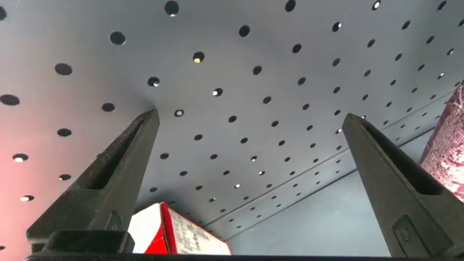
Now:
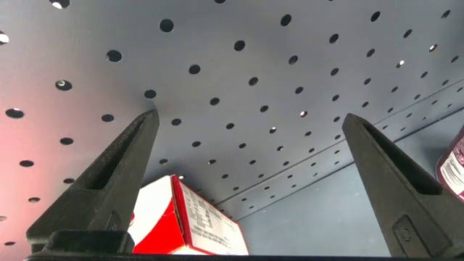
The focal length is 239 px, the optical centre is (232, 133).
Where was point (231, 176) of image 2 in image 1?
[218, 199]
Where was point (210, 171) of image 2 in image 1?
[198, 196]
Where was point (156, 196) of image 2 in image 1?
[146, 223]
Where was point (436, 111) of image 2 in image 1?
[405, 133]
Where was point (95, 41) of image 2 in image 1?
[92, 95]
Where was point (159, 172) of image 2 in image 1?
[149, 199]
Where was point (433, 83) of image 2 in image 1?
[401, 109]
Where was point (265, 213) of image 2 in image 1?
[253, 232]
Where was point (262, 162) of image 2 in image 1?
[246, 186]
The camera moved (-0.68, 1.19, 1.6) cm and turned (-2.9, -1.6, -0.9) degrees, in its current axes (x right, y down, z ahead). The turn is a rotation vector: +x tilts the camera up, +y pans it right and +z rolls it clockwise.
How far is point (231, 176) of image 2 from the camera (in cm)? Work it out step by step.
In image 1: (218, 199)
Lens distortion: small
Corrected for the turn = (218, 199) rotated by (2.9, 1.6, 0.9) degrees = (224, 186)
Disparity in y = 186 - 176 = 10 px
Pixels from centre = 186 - 133 = 53 px
Depth = (focal length × move down - pixels from centre × move ahead) / disparity = (239 × 1.19 - 53 × 1.6) / 10 = (284.41 - 84.8) / 10 = 199.61 / 10 = 20.0 cm
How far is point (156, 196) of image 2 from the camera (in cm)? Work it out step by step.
In image 1: (146, 223)
Lens distortion: small
Corrected for the turn = (146, 223) rotated by (2.9, 1.6, 0.9) degrees = (154, 207)
Disparity in y = 207 - 196 = 11 px
Pixels from centre = 207 - 133 = 74 px
Depth = (focal length × move down - pixels from centre × move ahead) / disparity = (239 × 1.19 - 74 × 1.6) / 11 = (284.41 - 118.4) / 11 = 166.01 / 11 = 15.1 cm
